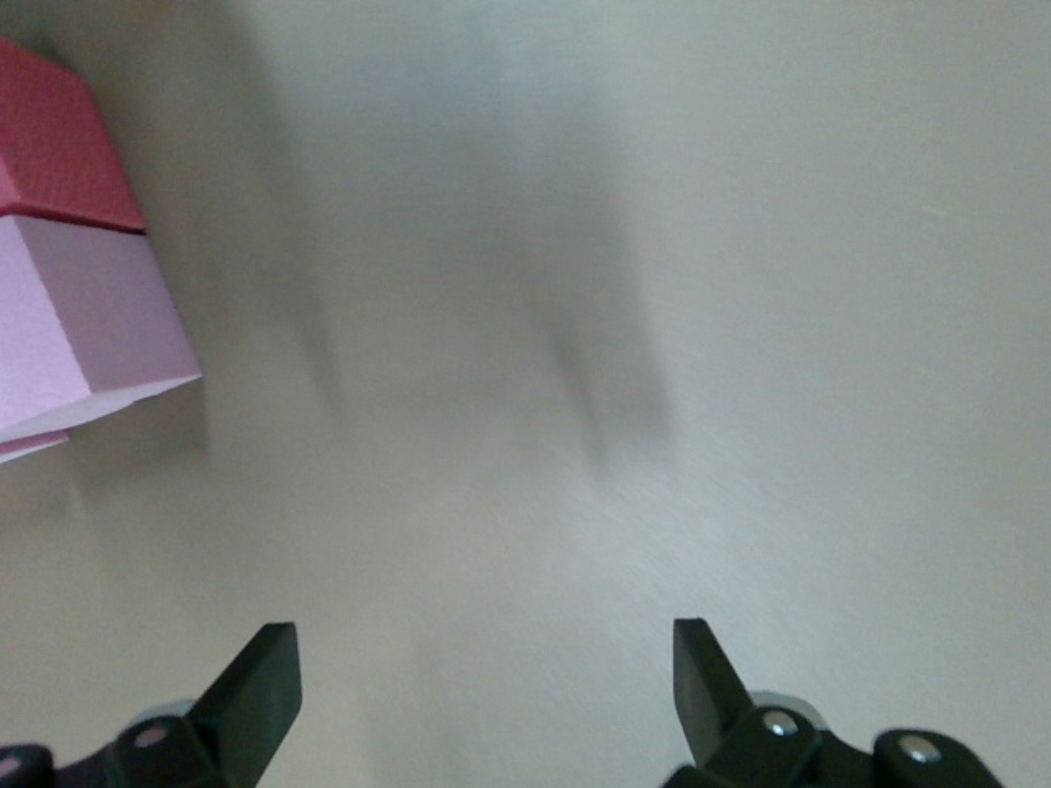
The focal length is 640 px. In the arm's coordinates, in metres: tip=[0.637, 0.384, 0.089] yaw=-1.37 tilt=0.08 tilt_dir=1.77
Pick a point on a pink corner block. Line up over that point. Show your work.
Pink corner block: at (74, 329)
Going straight down, the gripper lands at: (518, 520)
Error right in the picture ≈ -0.134 m
Error up in the picture ≈ 0.078 m
Picture right, in the arm's axes = (cos(yaw), sin(yaw)) = (cos(-1.37), sin(-1.37)) = (0.199, -0.980)
Picture up, in the arm's axes = (-sin(yaw), cos(yaw)) = (0.980, 0.199)
Move = error right × picture right + error up × picture up = -0.134 × (0.199, -0.980) + 0.078 × (0.980, 0.199) = (0.050, 0.147) m
Target = tip + move = (0.637, 0.384) + (0.050, 0.147) = (0.687, 0.531) m
Distance to move = √(0.050² + 0.147²) = 0.155 m
Lined up to begin with (within 0.02 m)? 0.155 ≥ 0.02, so no
